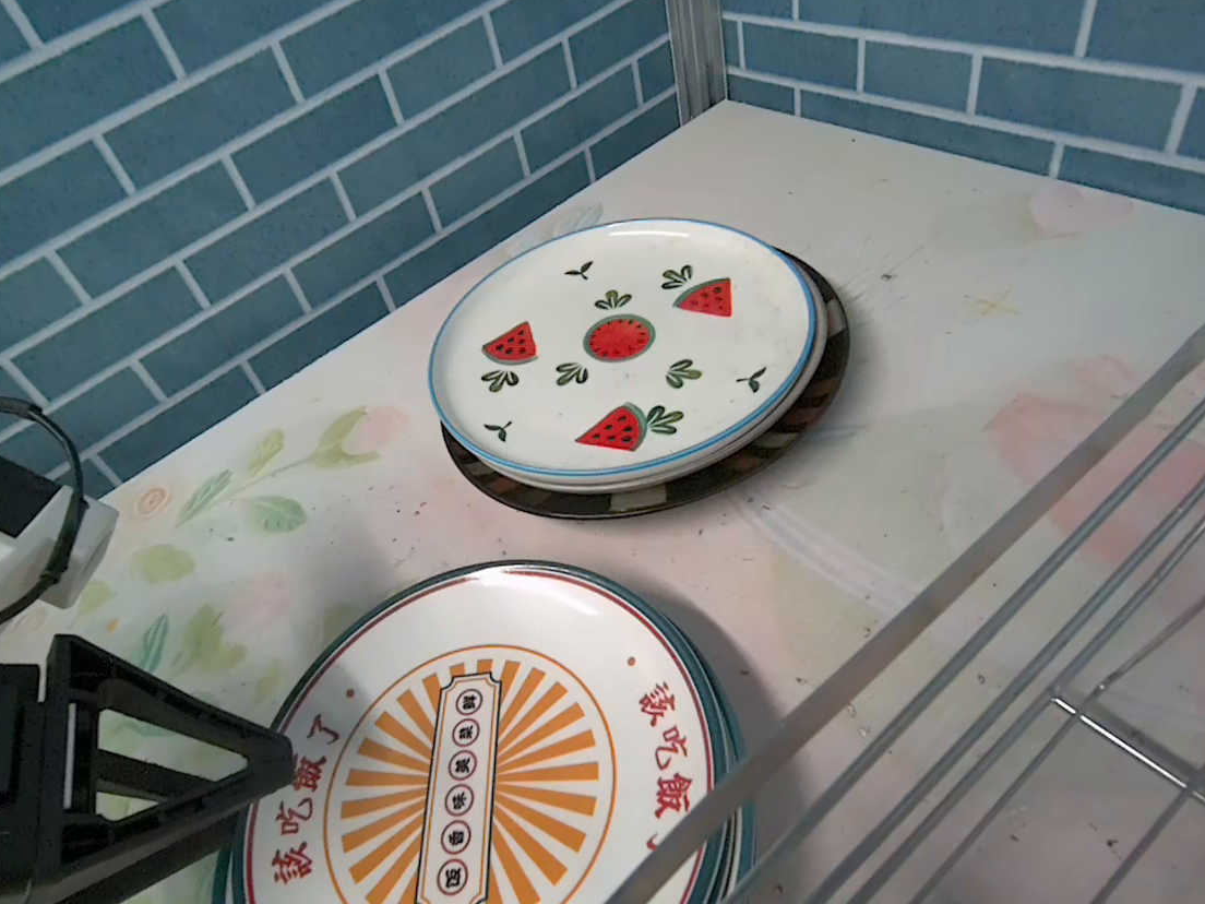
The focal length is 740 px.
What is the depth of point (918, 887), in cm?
24.2
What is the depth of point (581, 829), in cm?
26.7
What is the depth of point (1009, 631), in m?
0.288
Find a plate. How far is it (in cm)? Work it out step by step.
Position in the image: (632, 345)
Edge pixels: (436, 406), (816, 295)
Size in the image = sqrt((816 - 436)**2 + (406 - 295)**2) = 396 px
Physical size ~ 20.8 cm
Depth = focal length * physical size / size in the image = 740 * 20.8 / 396 = 38.9 cm
